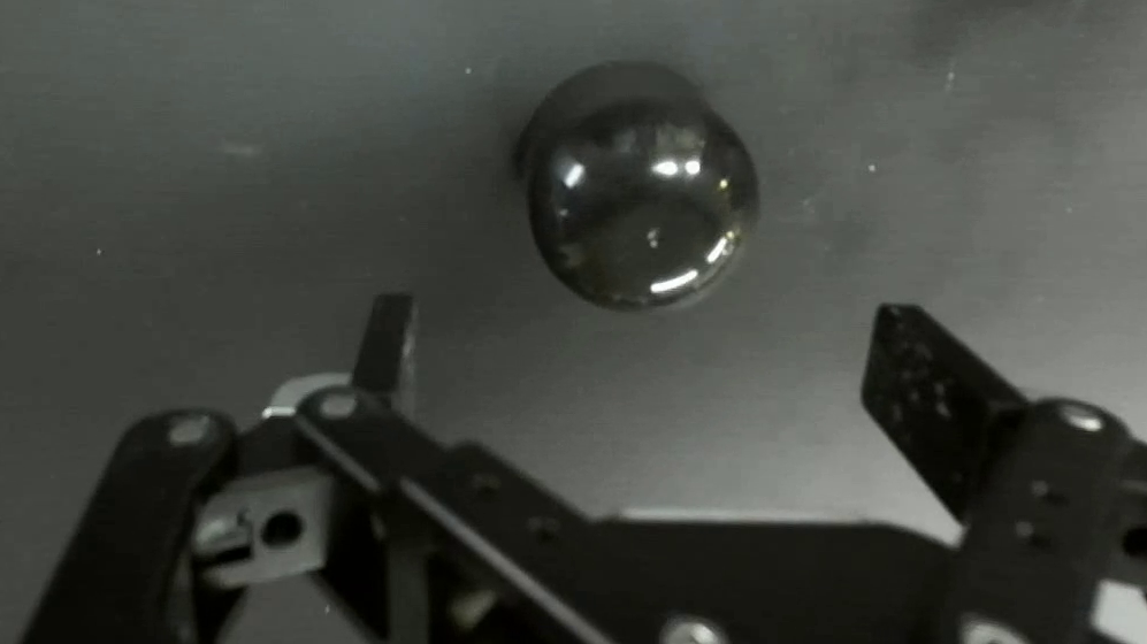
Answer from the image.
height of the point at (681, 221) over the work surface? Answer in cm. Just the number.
5.5
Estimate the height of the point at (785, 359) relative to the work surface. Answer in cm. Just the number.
0.0
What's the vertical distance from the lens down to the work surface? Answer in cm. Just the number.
21.3
